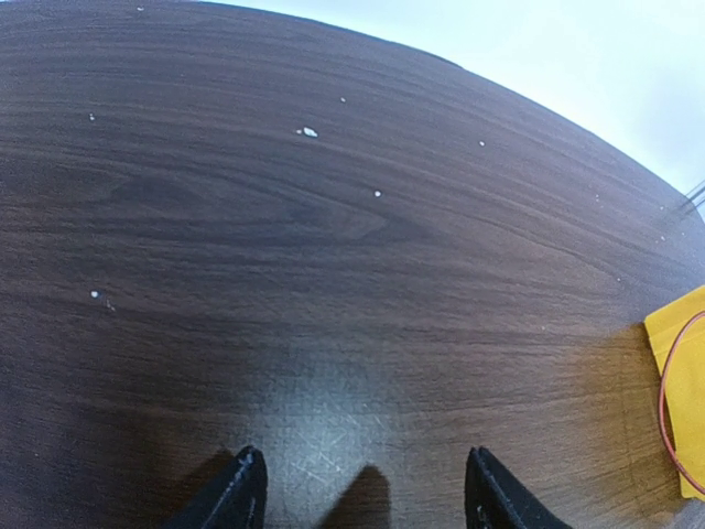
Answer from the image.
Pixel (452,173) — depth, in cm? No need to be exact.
23 centimeters
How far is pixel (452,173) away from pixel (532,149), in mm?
124 millimeters
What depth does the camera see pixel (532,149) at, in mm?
294 millimeters
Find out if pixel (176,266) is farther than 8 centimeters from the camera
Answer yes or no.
yes
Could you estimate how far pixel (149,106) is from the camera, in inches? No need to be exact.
7 inches
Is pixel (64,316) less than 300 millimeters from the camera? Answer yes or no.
yes
